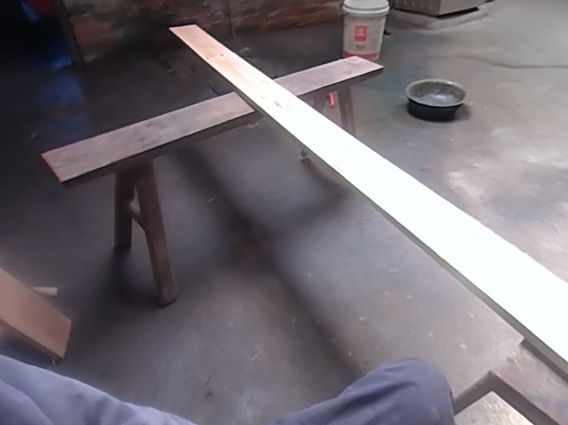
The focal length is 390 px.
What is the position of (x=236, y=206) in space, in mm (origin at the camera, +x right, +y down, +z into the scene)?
(-192, -24, 1590)

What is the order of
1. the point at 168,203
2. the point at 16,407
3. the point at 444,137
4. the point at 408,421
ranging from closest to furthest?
the point at 16,407, the point at 408,421, the point at 168,203, the point at 444,137

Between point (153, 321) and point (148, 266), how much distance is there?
18.2cm

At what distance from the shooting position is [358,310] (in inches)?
47.16

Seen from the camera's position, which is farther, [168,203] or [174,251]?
[168,203]

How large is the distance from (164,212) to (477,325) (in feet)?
4.009

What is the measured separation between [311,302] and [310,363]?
0.681 ft

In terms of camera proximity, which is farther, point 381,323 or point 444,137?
point 444,137

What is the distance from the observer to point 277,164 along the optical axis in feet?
6.183

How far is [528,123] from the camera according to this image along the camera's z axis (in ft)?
6.511

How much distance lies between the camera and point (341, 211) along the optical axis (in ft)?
5.186

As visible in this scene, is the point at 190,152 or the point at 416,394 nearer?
the point at 416,394

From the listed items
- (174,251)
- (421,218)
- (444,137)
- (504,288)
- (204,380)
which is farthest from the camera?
(444,137)

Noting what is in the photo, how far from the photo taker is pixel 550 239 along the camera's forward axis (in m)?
1.407

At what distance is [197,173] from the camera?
1.670 metres

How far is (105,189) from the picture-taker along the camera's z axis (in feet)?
5.058

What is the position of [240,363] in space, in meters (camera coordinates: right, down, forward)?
(-0.123, 0.422, 1.092)

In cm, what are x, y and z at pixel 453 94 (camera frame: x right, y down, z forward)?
(98.0, -68.5, 225.9)

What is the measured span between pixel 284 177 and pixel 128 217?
0.749 metres

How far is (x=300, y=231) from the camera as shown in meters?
1.487

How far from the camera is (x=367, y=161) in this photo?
0.898 meters

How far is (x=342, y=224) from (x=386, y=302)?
38.4cm

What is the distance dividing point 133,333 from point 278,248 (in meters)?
0.552
